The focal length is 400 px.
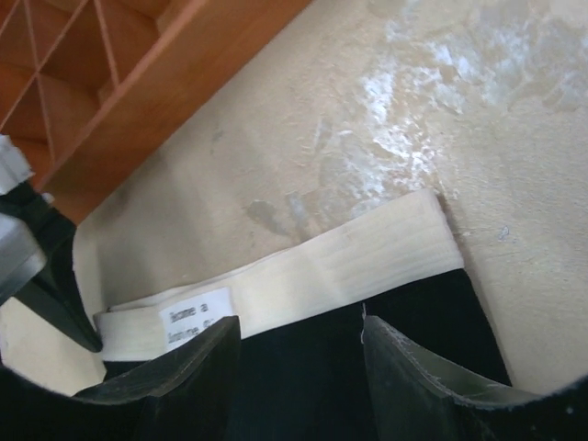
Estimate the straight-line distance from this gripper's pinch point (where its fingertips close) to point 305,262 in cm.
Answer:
5.4

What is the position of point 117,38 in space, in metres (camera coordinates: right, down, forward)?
(-0.110, -0.113, 0.250)

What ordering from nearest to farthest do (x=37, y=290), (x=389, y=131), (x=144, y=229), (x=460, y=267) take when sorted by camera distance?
(x=460, y=267), (x=389, y=131), (x=37, y=290), (x=144, y=229)

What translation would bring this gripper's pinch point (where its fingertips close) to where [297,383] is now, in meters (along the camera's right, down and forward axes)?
(0.000, 0.045, 0.055)

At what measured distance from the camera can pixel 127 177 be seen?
1.009 ft

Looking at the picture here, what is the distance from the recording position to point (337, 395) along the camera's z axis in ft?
0.612

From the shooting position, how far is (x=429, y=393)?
2.77 inches

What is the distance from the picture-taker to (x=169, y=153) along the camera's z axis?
0.916 feet

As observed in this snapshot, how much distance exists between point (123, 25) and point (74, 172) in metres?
0.104

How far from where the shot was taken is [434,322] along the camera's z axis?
0.162m

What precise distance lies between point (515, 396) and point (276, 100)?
0.193m

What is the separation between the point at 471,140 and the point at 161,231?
0.676ft

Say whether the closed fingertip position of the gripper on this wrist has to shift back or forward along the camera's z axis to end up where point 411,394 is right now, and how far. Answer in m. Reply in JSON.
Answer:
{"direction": "back", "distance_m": 0.069}

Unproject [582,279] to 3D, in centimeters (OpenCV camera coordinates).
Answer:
(10.2, 2.1, 13.6)

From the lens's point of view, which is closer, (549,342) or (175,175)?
(549,342)

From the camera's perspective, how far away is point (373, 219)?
0.175 metres

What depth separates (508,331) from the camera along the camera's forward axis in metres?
0.149

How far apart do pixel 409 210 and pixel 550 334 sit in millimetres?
69

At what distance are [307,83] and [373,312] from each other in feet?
0.406

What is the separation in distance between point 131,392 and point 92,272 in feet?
0.959

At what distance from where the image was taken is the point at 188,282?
0.259 metres

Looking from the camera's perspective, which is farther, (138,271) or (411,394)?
(138,271)

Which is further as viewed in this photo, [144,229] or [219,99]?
[144,229]

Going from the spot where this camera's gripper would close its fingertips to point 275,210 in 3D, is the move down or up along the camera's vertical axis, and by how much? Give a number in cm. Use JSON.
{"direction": "up", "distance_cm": 4.3}

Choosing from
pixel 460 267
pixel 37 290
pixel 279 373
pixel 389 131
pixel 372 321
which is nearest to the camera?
pixel 372 321

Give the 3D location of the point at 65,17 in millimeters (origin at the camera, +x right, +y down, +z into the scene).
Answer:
(-196, -173, 345)

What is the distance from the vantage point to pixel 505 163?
154mm
